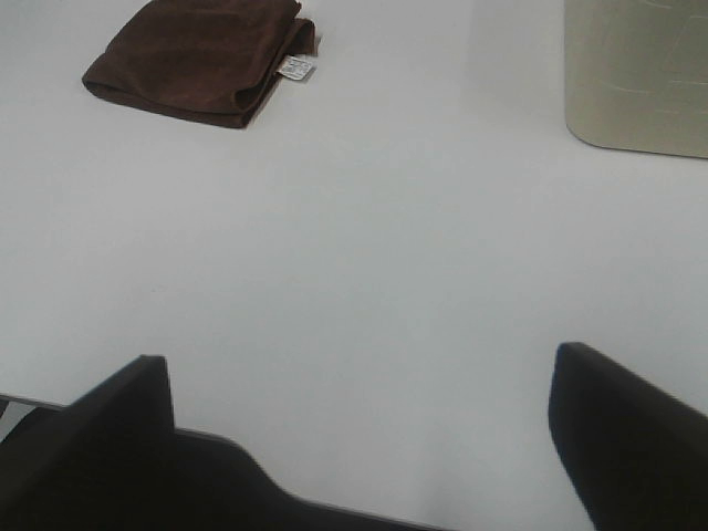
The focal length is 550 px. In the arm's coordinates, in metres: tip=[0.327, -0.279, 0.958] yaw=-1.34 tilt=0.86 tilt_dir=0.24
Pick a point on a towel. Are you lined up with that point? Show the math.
Towel: at (200, 56)
Going straight down, the gripper lands at: (348, 488)
Error right in the image ≈ -0.131 m
Error up in the image ≈ 0.352 m
Image right, in the arm's axes = (cos(yaw), sin(yaw)) = (cos(-1.34), sin(-1.34)) = (0.229, -0.973)
Image up, in the arm's axes = (-sin(yaw), cos(yaw)) = (0.973, 0.229)
Move = error right × image right + error up × image up = -0.131 × (0.229, -0.973) + 0.352 × (0.973, 0.229) = (0.312, 0.208) m
New position = tip + move = (0.327, -0.279) + (0.312, 0.208) = (0.639, -0.071) m
Length of the move = √(0.312² + 0.208²) = 0.375 m
Lined up (within 0.02 m)? 0.375 ≥ 0.02, so no
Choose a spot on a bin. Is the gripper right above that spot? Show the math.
Bin: at (636, 72)
Going straight down, the gripper lands at: (348, 488)
Error right in the image ≈ 0.180 m
Error up in the image ≈ 0.234 m
Image right, in the arm's axes = (cos(yaw), sin(yaw)) = (cos(-1.34), sin(-1.34)) = (0.229, -0.973)
Image up, in the arm's axes = (-sin(yaw), cos(yaw)) = (0.973, 0.229)
Move = error right × image right + error up × image up = 0.180 × (0.229, -0.973) + 0.234 × (0.973, 0.229) = (0.269, -0.122) m
New position = tip + move = (0.327, -0.279) + (0.269, -0.122) = (0.596, -0.401) m
Length of the move = √(0.269² + (-0.122)²) = 0.295 m
Lined up (within 0.02 m)? 0.295 ≥ 0.02, so no
